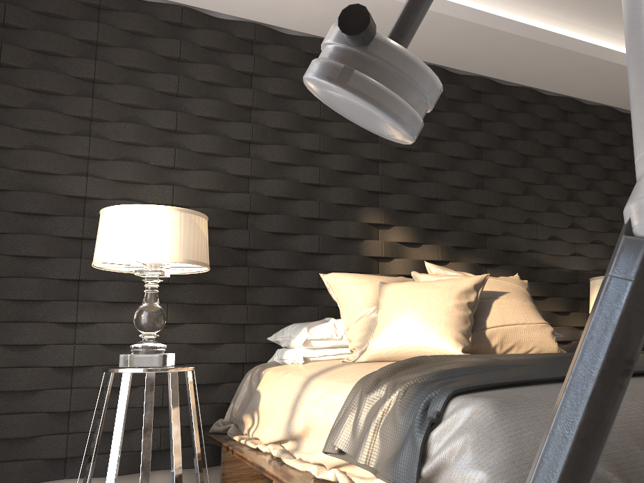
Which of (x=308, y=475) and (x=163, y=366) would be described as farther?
(x=163, y=366)

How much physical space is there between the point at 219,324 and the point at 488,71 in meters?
2.43

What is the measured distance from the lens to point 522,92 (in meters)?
4.23

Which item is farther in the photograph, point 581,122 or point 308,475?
point 581,122

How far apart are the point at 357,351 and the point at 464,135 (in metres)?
1.95

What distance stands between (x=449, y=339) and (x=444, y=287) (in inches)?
10.5

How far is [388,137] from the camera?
0.33 metres

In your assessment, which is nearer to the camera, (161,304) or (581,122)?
(161,304)

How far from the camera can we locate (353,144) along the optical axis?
3.68 meters

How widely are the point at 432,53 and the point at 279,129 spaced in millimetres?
1129

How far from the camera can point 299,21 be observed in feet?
11.5

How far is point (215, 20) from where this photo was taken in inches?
137

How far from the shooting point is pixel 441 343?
2.37 m

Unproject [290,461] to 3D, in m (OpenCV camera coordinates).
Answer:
(-0.11, 0.78, 2.18)

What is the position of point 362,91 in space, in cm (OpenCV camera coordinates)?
(2, -7, 28)

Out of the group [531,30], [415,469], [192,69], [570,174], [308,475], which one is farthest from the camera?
[570,174]

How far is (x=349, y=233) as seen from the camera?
3539 mm

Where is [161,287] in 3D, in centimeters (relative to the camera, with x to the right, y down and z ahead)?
(-80, 23, 315)

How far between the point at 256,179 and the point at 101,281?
949 mm

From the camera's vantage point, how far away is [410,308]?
98.6 inches

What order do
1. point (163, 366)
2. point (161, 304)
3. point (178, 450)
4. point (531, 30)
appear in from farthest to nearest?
point (531, 30)
point (161, 304)
point (163, 366)
point (178, 450)

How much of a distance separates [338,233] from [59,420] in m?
1.66

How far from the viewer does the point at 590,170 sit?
172 inches
